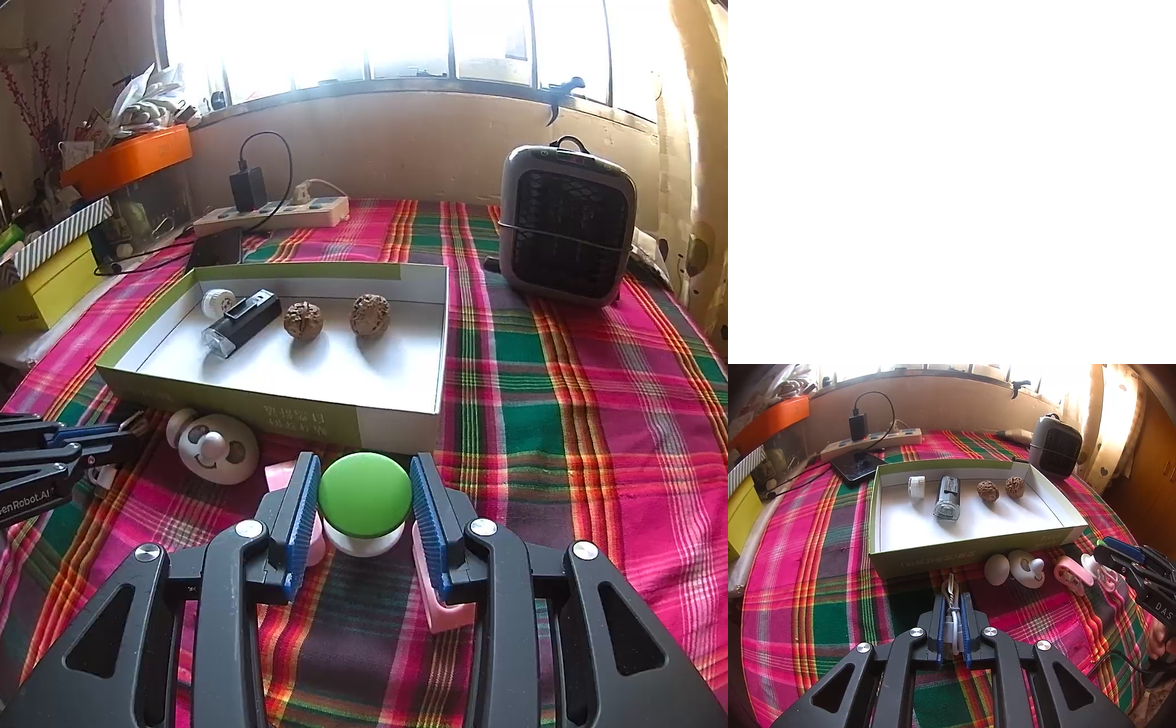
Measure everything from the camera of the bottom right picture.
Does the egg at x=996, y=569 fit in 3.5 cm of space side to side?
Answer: yes
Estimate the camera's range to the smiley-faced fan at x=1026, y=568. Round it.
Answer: It's roughly 13 cm from the lens.
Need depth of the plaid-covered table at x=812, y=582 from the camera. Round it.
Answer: Roughly 13 cm from the viewpoint.
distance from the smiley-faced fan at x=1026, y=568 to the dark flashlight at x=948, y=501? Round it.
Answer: Somewhere around 10 cm.
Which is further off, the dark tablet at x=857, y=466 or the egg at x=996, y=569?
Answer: I'd go with the dark tablet.
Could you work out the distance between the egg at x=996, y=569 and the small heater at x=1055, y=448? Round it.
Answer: It's about 30 cm.
